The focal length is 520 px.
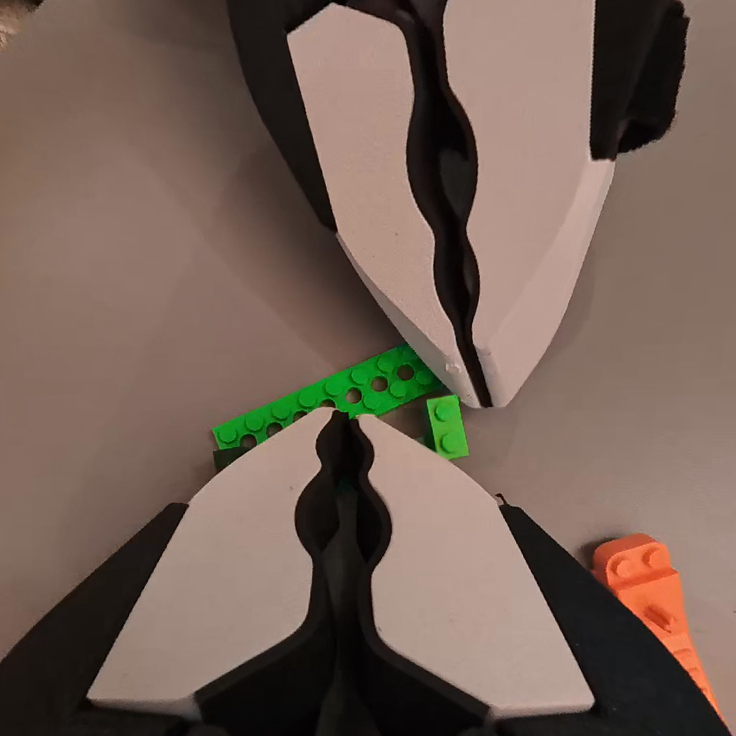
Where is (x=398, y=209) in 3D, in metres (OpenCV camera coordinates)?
(0.006, -0.033, 0.124)

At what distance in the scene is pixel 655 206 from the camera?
0.171 meters

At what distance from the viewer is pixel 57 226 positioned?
17.3 centimetres

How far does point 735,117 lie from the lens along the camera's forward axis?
0.597ft

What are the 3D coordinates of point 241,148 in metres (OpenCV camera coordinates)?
(-0.042, -0.068, 0.183)

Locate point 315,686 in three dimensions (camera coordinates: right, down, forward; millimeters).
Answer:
(-8, 47, 69)

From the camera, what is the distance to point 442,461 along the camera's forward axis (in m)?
0.106

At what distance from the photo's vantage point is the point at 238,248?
0.169 m

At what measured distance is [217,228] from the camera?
0.172m

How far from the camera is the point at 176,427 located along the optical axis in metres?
0.148

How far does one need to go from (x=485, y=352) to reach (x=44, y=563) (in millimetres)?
130

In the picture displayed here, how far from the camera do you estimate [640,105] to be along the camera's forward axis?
0.118m

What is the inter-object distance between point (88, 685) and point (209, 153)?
165 mm

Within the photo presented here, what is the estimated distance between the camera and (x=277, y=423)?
0.480 ft
